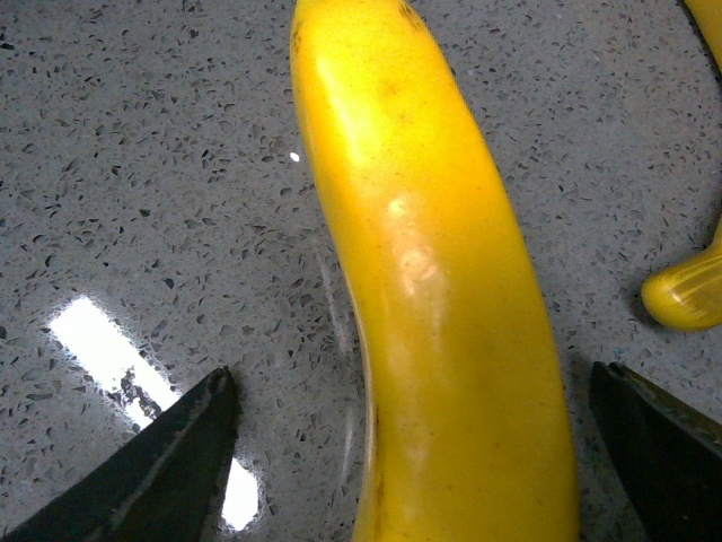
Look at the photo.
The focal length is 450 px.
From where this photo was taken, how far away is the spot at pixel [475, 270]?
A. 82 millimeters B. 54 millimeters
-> A.
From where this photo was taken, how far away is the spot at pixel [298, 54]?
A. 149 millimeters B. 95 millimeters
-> B.
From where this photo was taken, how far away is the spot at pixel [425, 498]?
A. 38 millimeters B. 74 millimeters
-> B.
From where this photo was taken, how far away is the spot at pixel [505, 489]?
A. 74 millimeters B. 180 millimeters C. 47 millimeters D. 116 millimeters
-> A.
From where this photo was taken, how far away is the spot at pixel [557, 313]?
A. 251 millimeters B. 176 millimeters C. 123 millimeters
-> C.
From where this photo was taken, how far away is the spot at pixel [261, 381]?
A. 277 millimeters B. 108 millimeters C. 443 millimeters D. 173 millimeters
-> B.
